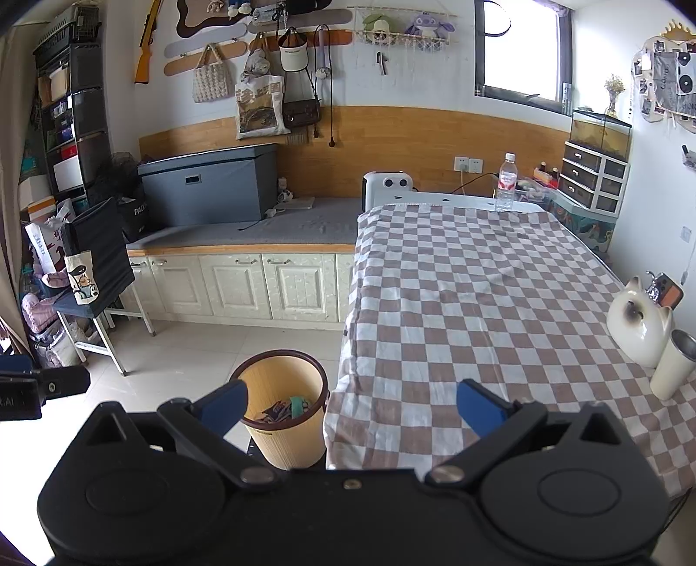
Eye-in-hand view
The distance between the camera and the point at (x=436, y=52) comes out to 1.30 m.
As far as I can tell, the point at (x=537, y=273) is 0.68 m from the camera.
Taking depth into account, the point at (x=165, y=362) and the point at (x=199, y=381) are 0.27 m apart.
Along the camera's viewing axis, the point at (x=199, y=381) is 1.36 m out.
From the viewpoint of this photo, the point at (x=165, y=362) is 1.45 m away.
